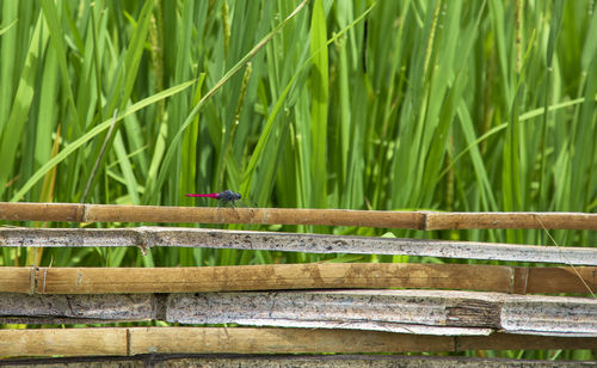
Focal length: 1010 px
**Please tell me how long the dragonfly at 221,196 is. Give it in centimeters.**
4.2 cm

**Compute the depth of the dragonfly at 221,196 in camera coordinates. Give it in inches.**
30.2 in

